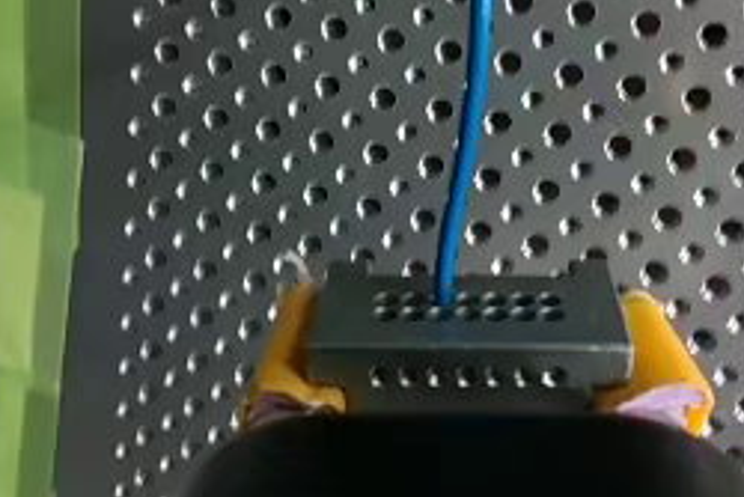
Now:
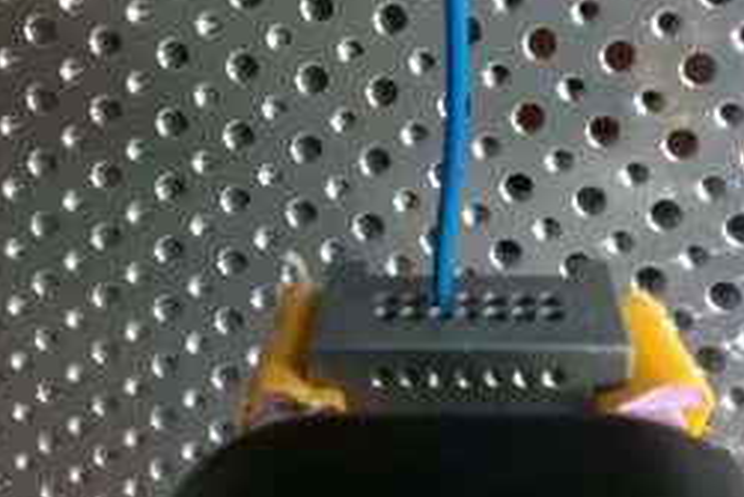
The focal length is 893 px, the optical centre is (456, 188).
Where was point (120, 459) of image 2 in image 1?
out of view
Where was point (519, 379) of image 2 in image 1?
moved
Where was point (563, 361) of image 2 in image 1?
moved
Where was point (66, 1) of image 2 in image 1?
[282, 214]
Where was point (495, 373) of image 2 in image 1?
moved
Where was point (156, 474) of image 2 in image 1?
out of view
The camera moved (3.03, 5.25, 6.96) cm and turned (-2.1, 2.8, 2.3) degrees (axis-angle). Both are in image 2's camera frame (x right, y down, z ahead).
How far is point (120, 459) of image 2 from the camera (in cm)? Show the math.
Match in image 1: out of view, so can't triangulate
Depth by eye ~ 30.1 cm
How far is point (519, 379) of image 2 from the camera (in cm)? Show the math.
Match in image 1: it moved, so can't triangulate
Depth by eye ~ 11.4 cm
